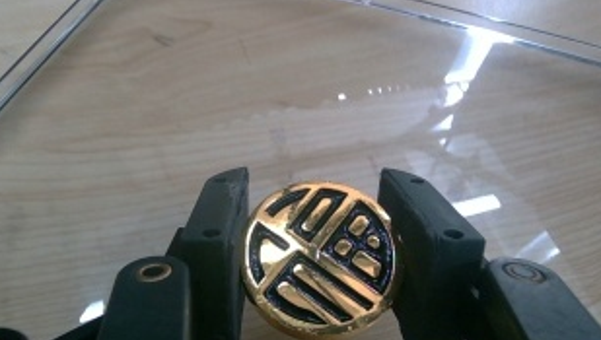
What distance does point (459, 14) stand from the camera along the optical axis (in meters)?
0.197

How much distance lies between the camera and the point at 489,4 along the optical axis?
0.201 meters

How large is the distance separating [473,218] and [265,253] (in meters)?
0.085

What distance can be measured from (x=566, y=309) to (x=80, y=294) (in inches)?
4.65

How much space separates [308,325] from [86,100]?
0.128 metres

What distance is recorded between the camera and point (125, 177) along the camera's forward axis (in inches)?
5.50

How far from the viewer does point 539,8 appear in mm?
202

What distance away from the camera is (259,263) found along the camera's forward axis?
0.084 m

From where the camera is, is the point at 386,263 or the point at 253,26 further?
the point at 253,26

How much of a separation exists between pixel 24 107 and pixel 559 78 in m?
0.210

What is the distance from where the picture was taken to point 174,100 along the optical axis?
15.9cm

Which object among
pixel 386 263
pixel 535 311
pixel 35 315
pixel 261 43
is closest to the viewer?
pixel 535 311

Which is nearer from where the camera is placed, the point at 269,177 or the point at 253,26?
the point at 269,177

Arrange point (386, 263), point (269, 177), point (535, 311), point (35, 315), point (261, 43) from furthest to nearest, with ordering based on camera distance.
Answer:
point (261, 43)
point (269, 177)
point (35, 315)
point (386, 263)
point (535, 311)

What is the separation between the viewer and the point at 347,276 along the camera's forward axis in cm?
8.2

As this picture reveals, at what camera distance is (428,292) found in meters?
0.075

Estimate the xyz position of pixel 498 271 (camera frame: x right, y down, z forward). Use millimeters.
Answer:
(33, 17, 71)

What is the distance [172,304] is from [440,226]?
48mm

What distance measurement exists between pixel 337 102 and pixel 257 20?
0.183 feet

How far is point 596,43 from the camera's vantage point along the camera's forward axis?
191mm

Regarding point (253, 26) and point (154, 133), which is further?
point (253, 26)

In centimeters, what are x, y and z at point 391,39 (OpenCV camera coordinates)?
(3.8, -5.5, 18.5)

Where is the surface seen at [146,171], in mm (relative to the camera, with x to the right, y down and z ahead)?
(-53, 1, 142)
